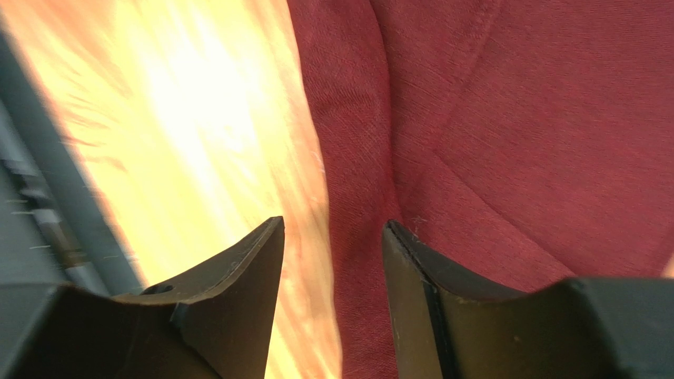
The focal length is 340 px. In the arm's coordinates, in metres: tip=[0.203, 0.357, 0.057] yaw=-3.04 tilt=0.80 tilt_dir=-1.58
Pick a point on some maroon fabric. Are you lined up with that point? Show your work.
Maroon fabric: pixel (492, 101)
Going straight down, the gripper lands at: (324, 212)
Gap right in the picture ≈ 0.093 m
Gap up in the picture ≈ 0.060 m
Picture right, in the arm's axes = (cos(yaw), sin(yaw)) = (cos(-3.04), sin(-3.04)) = (-0.995, -0.101)
Picture up, in the arm's axes = (-sin(yaw), cos(yaw)) = (0.101, -0.995)
Move = gap right × picture right + gap up × picture up = 0.093 × (-0.995, -0.101) + 0.060 × (0.101, -0.995) = (-0.086, -0.069) m
Target = tip + move = (0.203, 0.357) + (-0.086, -0.069) = (0.117, 0.288) m
Length of the move = √((-0.086)² + (-0.069)²) = 0.110 m
Lined up (within 0.02 m)? 0.110 ≥ 0.02, so no
